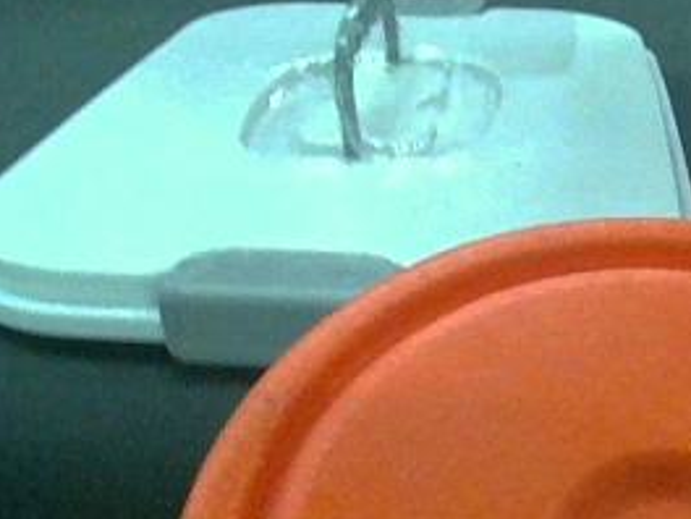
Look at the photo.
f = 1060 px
sensor-to-spot at x=64, y=205 distance ... 361 millimeters
distance between the spot at x=19, y=150 and the spot at x=289, y=294 ... 200 millimeters
estimated depth of the spot at x=289, y=294 ... 290 millimeters
camera proximity the spot at x=92, y=273 vs the spot at x=19, y=150 ... The spot at x=92, y=273
